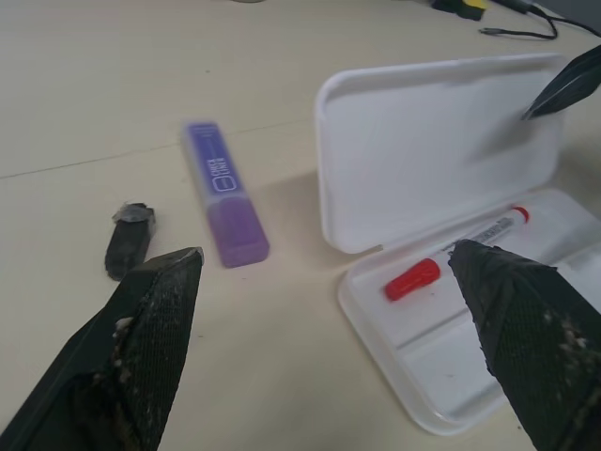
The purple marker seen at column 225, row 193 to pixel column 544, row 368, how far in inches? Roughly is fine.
7
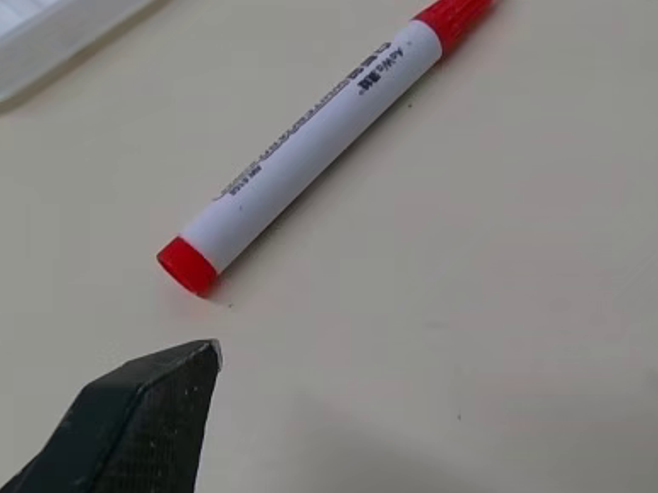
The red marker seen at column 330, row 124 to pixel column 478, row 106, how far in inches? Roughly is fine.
2
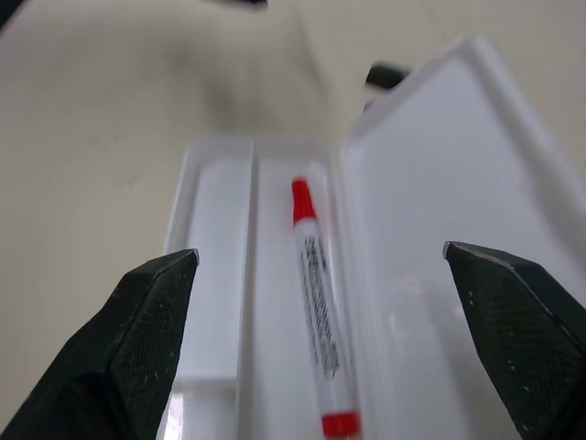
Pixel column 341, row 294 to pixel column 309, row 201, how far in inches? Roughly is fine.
2
